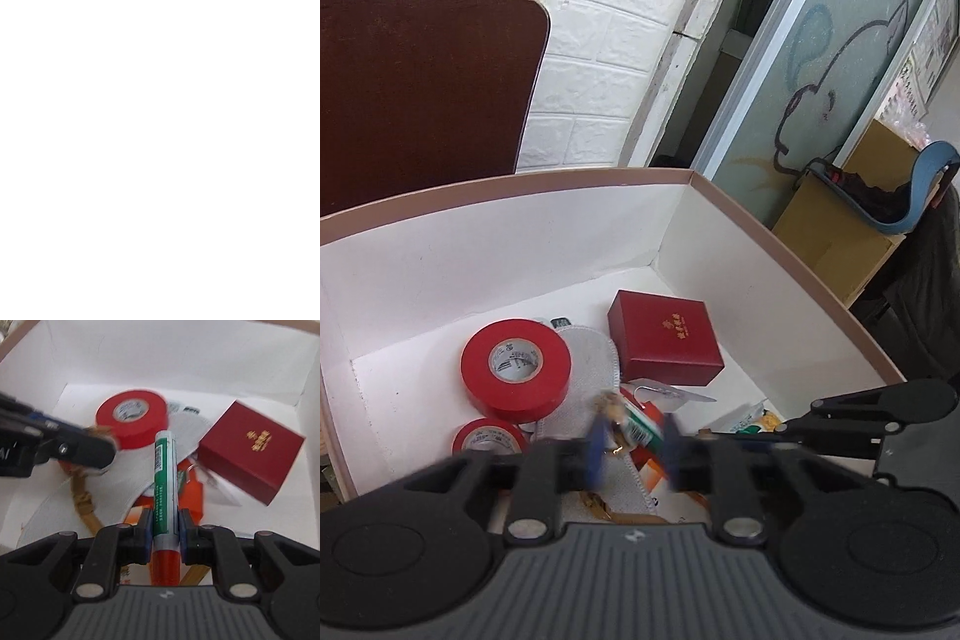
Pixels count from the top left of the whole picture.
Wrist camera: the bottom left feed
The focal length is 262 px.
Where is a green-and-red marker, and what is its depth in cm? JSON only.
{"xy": [165, 483], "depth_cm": 14.7}
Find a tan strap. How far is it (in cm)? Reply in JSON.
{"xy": [85, 501], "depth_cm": 19.3}
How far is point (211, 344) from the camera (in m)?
0.25
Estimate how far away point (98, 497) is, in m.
0.20
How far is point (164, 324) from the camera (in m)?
0.24
